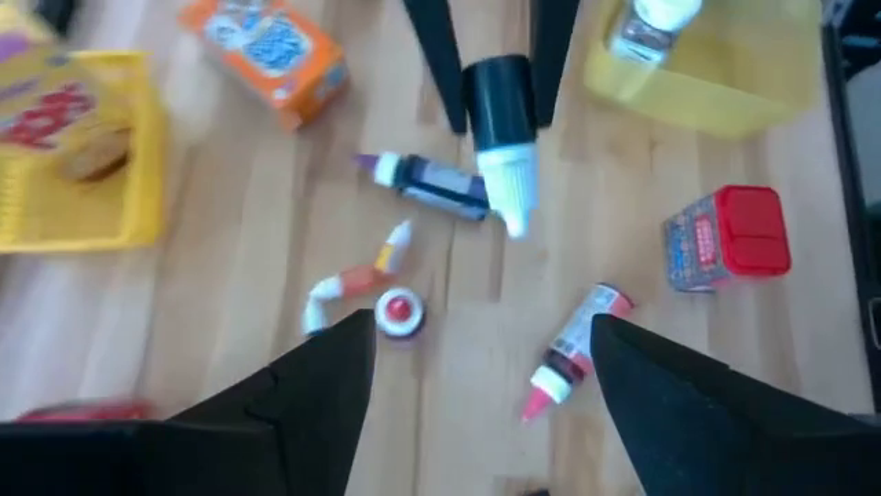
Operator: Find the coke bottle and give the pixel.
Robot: Not in the image.
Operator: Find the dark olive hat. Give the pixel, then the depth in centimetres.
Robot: No dark olive hat visible.
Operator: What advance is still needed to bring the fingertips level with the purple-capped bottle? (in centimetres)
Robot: 25.2 centimeters.
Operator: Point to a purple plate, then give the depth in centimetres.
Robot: Not in view.
